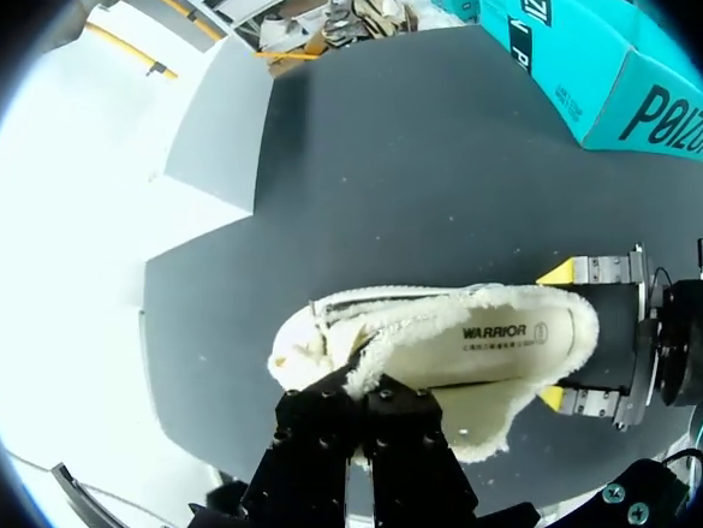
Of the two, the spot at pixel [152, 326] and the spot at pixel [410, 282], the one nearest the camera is the spot at pixel [410, 282].
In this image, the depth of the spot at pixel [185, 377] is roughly 0.326 meters.
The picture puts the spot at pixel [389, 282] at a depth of 0.228 meters.
